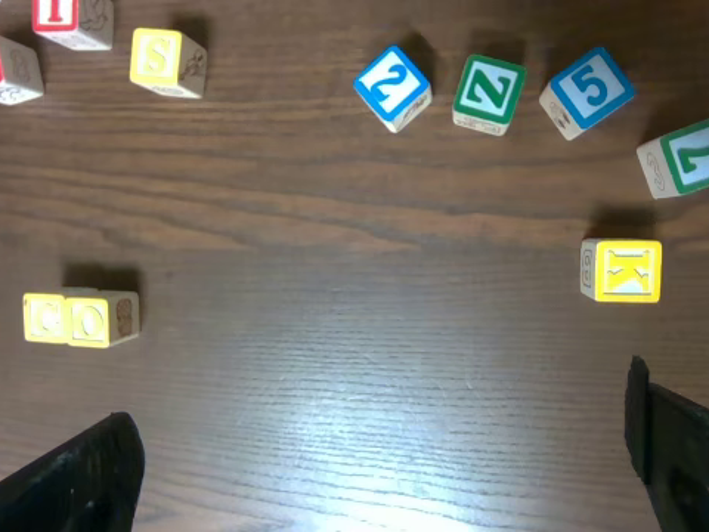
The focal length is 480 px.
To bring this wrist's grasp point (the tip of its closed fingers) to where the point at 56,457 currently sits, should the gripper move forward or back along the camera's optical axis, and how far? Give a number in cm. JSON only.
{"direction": "back", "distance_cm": 2.0}

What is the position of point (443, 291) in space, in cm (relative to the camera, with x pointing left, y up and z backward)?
(-5.2, -1.5, -27.9)

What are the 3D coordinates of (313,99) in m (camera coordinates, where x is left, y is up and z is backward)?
(0.024, 0.099, -0.285)

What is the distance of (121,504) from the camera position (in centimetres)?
8.9

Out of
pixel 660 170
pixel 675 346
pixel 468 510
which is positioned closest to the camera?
pixel 660 170

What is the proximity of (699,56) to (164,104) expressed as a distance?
0.31m

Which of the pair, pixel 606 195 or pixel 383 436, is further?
pixel 383 436

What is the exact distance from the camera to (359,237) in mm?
286

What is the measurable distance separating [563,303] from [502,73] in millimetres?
129

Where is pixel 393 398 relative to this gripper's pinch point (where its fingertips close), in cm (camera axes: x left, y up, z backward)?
(-2.1, -4.6, -19.5)

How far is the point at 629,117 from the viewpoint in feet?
0.82

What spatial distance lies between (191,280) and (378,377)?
13.5 centimetres

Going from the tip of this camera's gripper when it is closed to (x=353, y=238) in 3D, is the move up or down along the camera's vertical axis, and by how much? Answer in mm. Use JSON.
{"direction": "up", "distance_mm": 51}

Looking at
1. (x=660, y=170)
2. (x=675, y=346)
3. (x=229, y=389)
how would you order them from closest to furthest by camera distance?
(x=660, y=170) < (x=675, y=346) < (x=229, y=389)

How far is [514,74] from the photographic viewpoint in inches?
9.18

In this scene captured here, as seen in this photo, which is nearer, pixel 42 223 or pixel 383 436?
pixel 383 436

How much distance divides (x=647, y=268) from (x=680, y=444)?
177mm

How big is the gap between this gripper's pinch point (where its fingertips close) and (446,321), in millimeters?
192

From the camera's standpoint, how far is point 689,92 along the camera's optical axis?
0.802ft

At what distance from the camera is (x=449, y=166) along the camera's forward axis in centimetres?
27.2

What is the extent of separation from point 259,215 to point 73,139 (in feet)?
0.46

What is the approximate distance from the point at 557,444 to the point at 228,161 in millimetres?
259

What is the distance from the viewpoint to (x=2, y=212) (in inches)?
13.22

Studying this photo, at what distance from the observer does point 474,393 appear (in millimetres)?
280

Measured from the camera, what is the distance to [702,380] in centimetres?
25.4

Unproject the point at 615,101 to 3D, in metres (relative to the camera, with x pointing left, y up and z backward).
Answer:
(-0.125, 0.079, -0.225)

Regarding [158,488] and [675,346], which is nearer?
[675,346]
